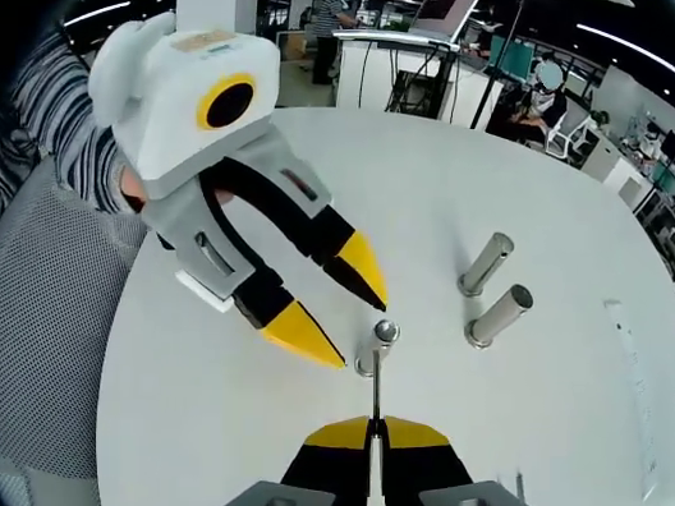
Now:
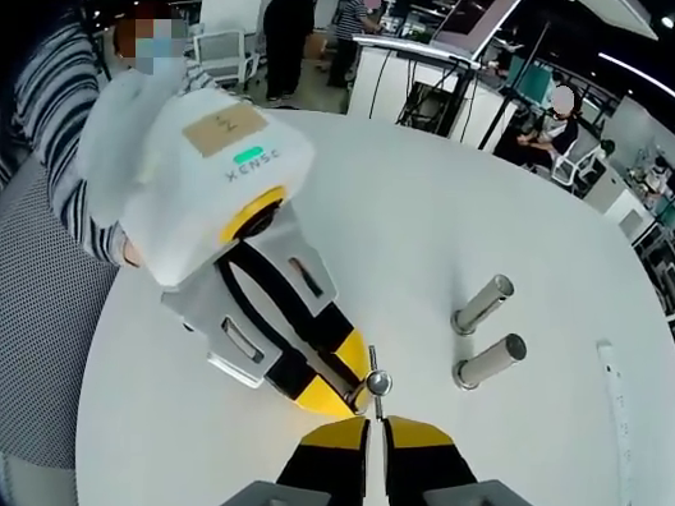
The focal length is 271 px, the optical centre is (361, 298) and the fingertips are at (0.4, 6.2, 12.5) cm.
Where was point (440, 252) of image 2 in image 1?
[439, 221]
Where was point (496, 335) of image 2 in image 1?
[501, 289]
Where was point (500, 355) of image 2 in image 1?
[507, 308]
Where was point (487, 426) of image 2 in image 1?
[504, 383]
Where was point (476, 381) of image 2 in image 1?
[488, 338]
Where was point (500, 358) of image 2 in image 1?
[508, 310]
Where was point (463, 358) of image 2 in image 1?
[473, 318]
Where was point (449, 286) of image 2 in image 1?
[452, 252]
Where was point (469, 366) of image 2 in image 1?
[480, 323]
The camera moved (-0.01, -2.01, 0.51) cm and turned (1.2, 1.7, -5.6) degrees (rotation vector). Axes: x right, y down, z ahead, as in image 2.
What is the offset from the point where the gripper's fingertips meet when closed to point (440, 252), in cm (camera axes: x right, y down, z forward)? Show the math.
Match in image 1: (439, 221)
Lens distortion: too large to triangulate
Depth by eye ≈ 27.2 cm
Right of the camera ≈ 8.2 cm
Down from the camera ≈ -4.9 cm
Offset = (right, down, depth) - fingertips = (8.2, -4.9, 27.2) - (0.4, 6.2, 12.5) = (7.8, -11.1, 14.7) cm
Between the fingers? no
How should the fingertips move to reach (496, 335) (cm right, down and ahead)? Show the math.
Match in image 1: (501, 289)
Lens distortion: too large to triangulate
Depth by eye ≈ 23.3 cm
Right of the camera ≈ 12.8 cm
Down from the camera ≈ 3.5 cm
Offset = (right, down, depth) - fingertips = (12.8, 3.5, 23.3) - (0.4, 6.2, 12.5) = (12.4, -2.7, 10.8) cm
Between the fingers? no
